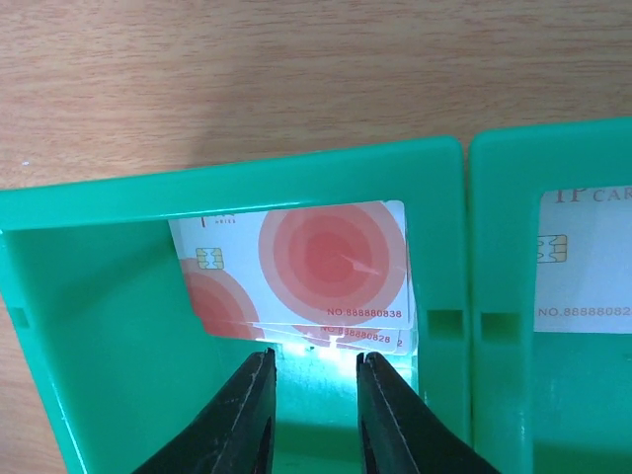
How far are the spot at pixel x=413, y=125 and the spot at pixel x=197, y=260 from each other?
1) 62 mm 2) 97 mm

2

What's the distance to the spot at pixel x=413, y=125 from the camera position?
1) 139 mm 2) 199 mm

1

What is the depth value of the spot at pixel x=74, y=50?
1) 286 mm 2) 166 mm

2

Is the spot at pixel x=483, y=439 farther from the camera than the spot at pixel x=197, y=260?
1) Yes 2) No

2

